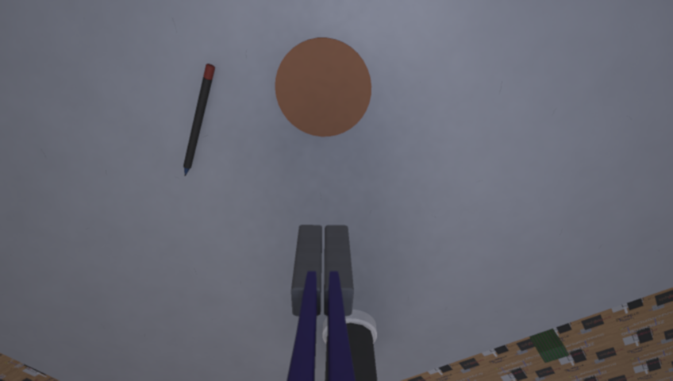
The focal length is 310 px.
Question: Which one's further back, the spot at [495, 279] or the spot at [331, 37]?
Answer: the spot at [495, 279]

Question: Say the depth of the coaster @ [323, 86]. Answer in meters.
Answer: 0.316 m

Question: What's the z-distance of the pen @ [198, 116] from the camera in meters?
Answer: 0.327 m

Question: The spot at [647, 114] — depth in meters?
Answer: 0.332 m

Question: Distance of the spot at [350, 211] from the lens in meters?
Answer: 0.400 m

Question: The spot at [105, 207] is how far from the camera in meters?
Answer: 0.400 m

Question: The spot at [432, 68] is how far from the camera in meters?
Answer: 0.310 m

